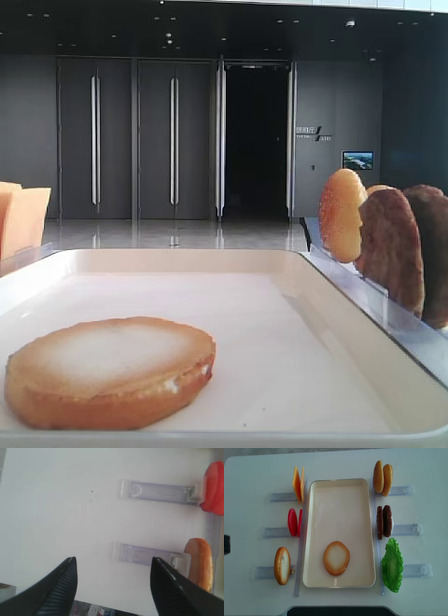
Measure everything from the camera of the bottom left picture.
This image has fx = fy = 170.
[request] how much to nudge the hand left or right for the tomato slices at (213, 486)
[reply] right: 15.8 cm
[request] In the gripper's own coordinates, how far up or down is the tomato slices at (213, 486) from its approach axis?
[reply] up: 2.6 cm
[request] I want to know how far the tomato slices at (213, 486) is from the camera.
[reply] approximately 26.8 cm
